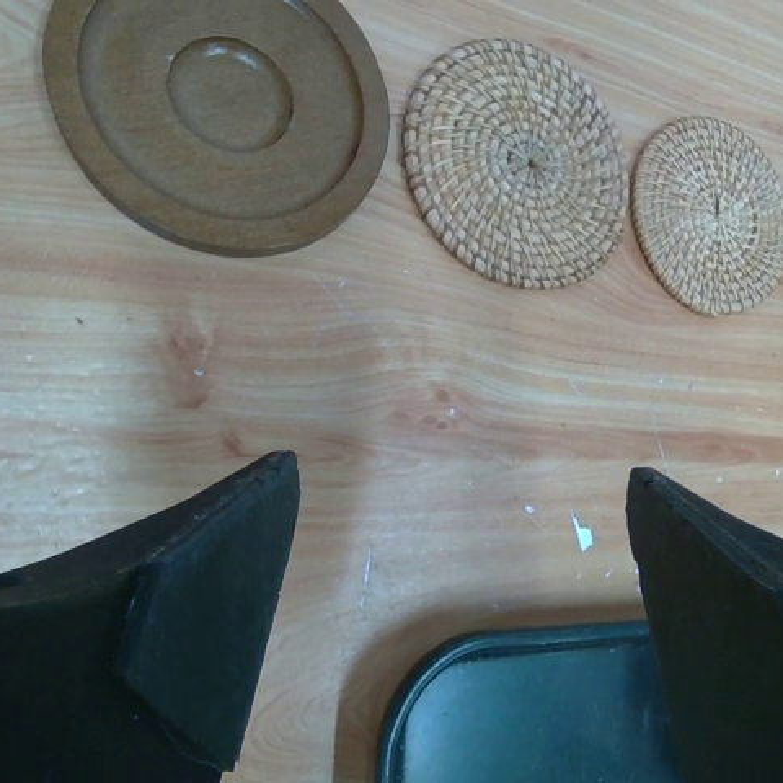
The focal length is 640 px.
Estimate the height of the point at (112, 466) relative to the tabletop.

0.0 centimetres.

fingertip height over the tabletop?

8.9 centimetres.

